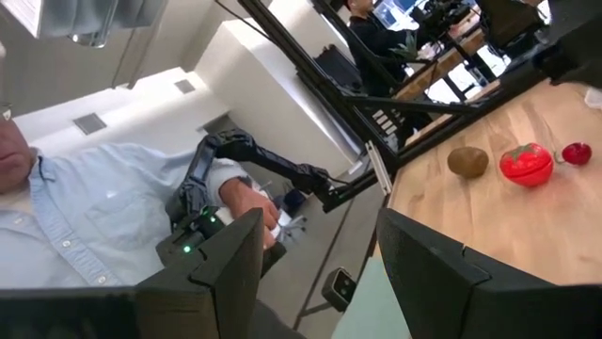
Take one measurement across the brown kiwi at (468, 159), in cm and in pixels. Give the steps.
True span ≈ 5.1 cm
Opposite edges: (468, 147), (468, 178)
Span in the image = 178 − 147 = 31 px
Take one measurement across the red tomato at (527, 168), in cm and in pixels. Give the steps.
True span ≈ 5.0 cm
Opposite edges: (521, 146), (532, 185)
Span in the image = √((532 − 521)² + (185 − 146)²) = 41 px
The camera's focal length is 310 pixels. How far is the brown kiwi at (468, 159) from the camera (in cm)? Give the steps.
Distance from the camera = focal length × true span / span in the image = 310 × 5.1 / 31 = 51.0 cm
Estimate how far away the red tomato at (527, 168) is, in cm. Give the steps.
Distance from the camera = focal length × true span / span in the image = 310 × 5.0 / 41 = 37.8 cm
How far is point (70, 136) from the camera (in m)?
3.312
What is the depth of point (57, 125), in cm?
329.9
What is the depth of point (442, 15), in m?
1.677
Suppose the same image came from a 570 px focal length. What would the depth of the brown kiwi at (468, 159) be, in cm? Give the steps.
Distance from the camera = focal length × true span / span in the image = 570 × 5.1 / 31 = 93.8 cm
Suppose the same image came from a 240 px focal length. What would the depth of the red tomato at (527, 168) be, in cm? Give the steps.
Distance from the camera = focal length × true span / span in the image = 240 × 5.0 / 41 = 29.3 cm
